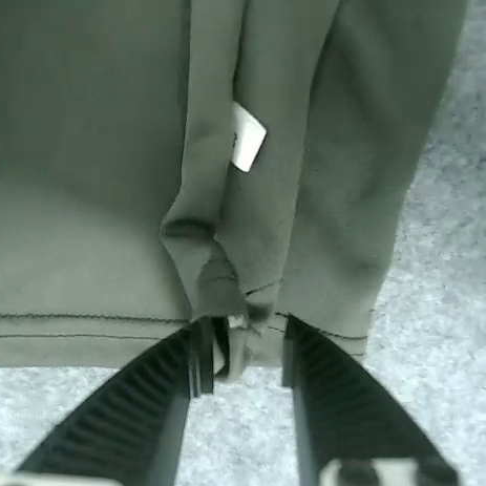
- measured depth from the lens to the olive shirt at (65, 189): 14.6 centimeters
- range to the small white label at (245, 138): 14.0 centimeters
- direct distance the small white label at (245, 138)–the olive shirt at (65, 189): 5.7 centimeters
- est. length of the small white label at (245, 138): 1.7 centimeters
